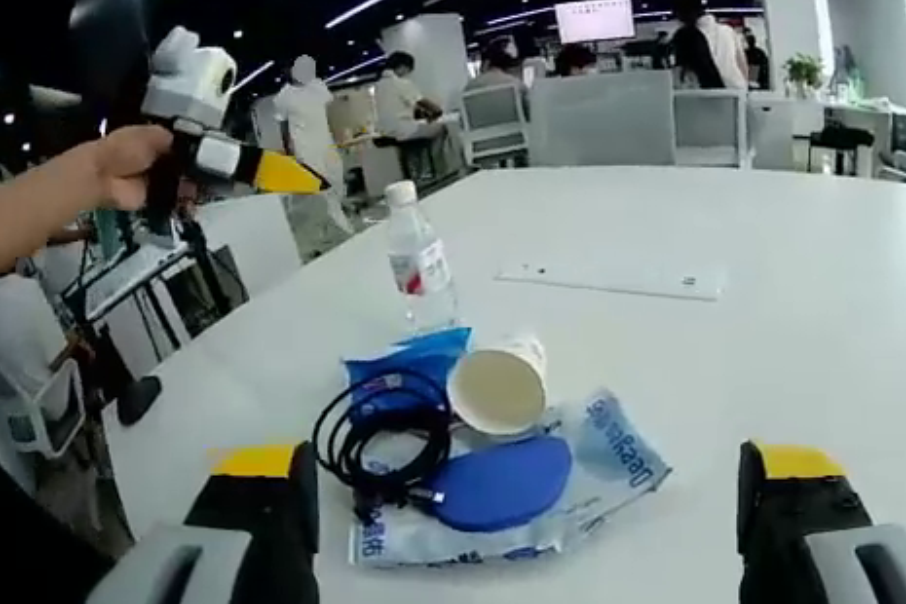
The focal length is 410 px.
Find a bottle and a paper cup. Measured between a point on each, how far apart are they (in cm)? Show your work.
Bottle: at (415, 252), depth ≈ 42.9 cm
Paper cup: at (497, 394), depth ≈ 30.9 cm
Difference in the image plane ≈ 14.7 cm
Depth difference = 42.9 - 30.9 = 12.0 cm
Distance = sqrt(difference in the image plane^2 + depth difference^2) = sqrt(14.7^2 + 12.0^2) = 19.0 cm
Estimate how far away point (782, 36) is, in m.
3.559
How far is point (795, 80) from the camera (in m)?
2.667
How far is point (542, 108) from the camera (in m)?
1.358
